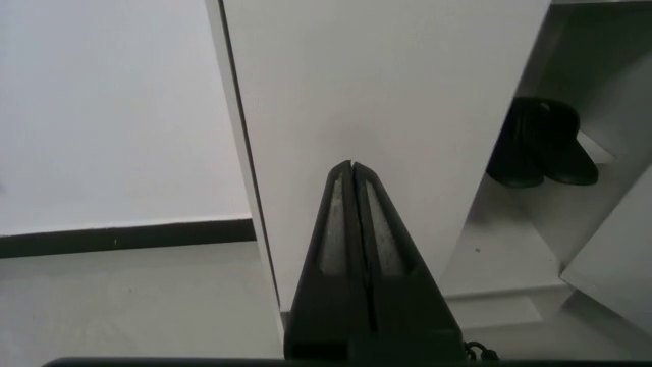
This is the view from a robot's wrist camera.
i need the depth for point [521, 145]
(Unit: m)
0.529 m
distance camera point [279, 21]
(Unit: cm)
27.8 cm
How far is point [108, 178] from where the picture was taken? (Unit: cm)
75.6 cm
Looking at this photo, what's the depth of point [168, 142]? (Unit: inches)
27.8 in
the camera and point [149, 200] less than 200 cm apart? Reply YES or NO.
YES
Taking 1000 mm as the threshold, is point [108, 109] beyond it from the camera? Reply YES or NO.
NO
